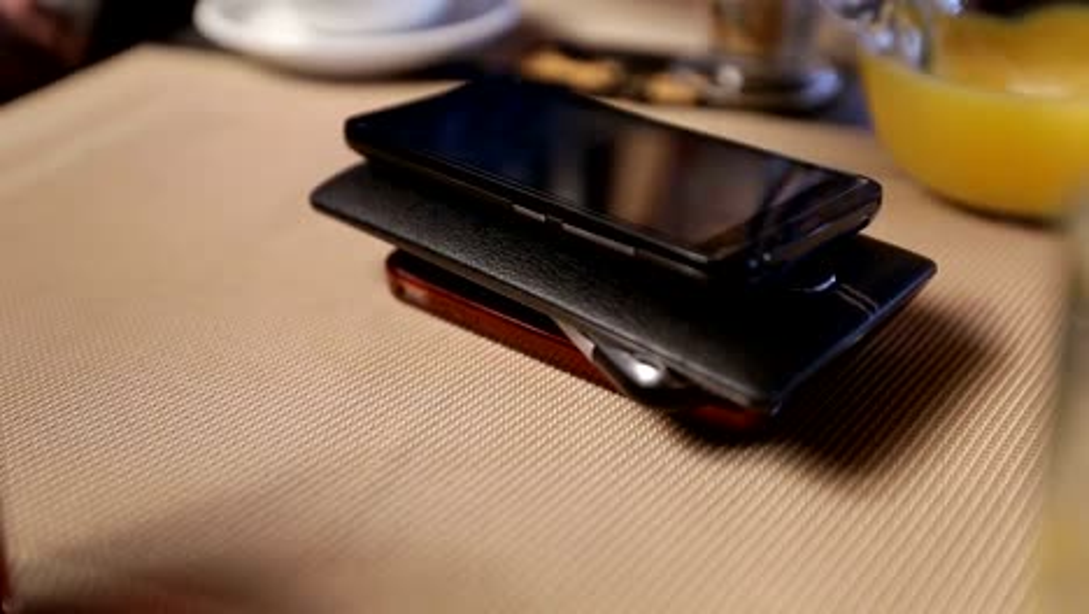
Kindly provide the distance between the stack of mobile phones at (624, 245) and the black smartphone at (620, 175). Roughly is fine.
35 mm
how long is the stack of mobile phones at (624, 245) actually, not in the image
Roughly is fine.
142 mm
How far does the camera sit from the black smartphone at (620, 175)? Roughly is fine.
441 mm
What length does the black smartphone at (620, 175) have? Roughly is fine.
132 mm
